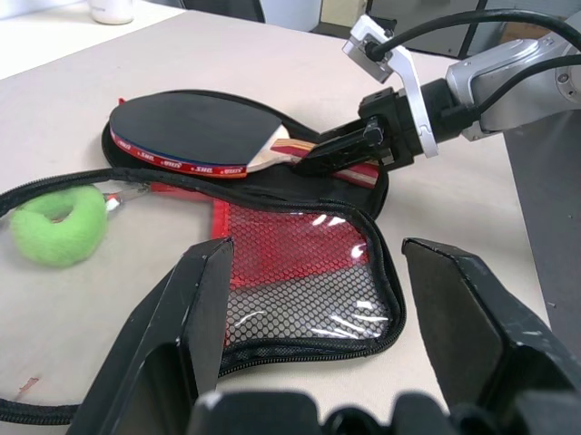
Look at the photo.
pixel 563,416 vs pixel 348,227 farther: pixel 348,227
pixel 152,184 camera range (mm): 290
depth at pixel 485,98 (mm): 253
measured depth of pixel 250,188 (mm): 295
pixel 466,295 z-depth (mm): 70
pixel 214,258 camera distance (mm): 81
